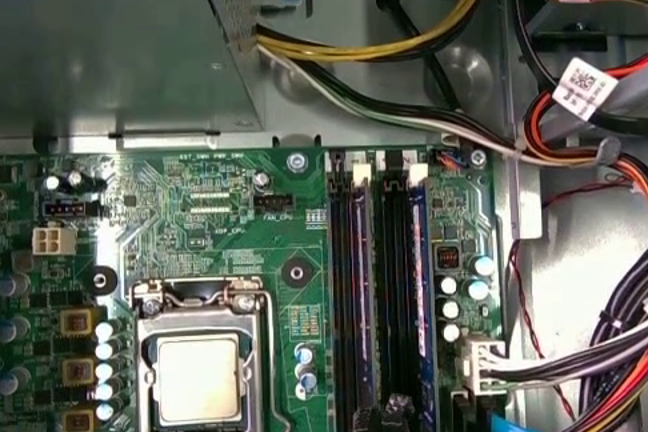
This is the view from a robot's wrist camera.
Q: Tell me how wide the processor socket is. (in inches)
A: 1.2 in
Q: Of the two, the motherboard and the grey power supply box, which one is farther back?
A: the motherboard
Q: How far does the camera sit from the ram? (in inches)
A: 7.5 in
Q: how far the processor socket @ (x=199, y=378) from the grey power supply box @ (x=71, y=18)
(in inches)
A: 5.2 in
